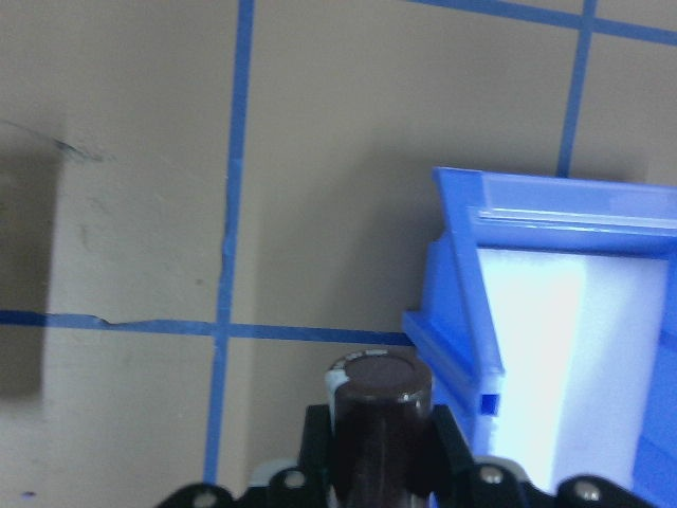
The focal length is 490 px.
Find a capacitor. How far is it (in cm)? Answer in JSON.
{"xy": [379, 388], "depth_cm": 13.5}
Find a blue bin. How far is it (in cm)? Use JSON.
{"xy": [611, 222], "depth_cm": 30.6}
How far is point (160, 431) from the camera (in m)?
0.345
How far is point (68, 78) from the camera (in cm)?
30.2
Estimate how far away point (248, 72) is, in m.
0.316
